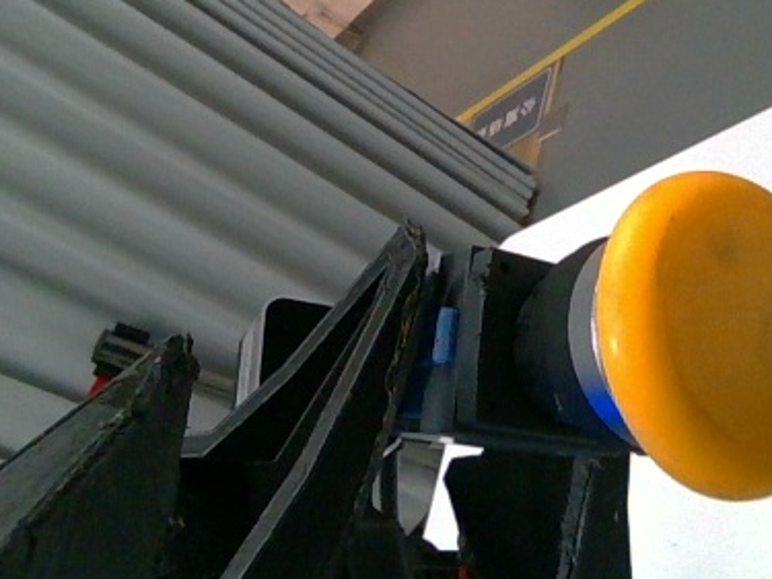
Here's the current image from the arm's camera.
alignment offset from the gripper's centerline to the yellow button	right: 0.023 meters, up: 0.010 meters
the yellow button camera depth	0.090 meters
